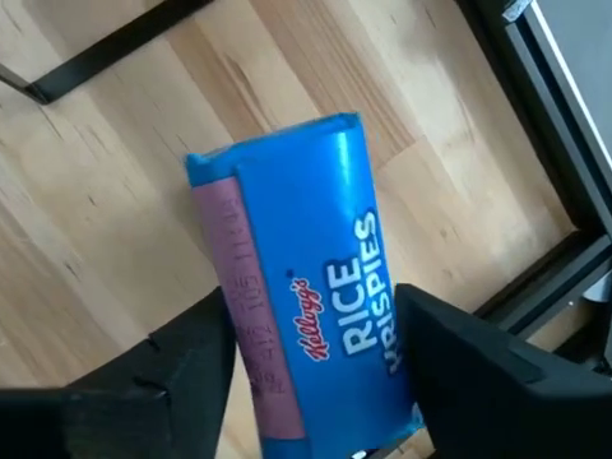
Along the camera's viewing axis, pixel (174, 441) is 6.2 centimeters out.
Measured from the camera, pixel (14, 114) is 17.3 centimeters away.
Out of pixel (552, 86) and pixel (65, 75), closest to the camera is pixel (65, 75).
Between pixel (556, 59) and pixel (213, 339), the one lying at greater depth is pixel (556, 59).
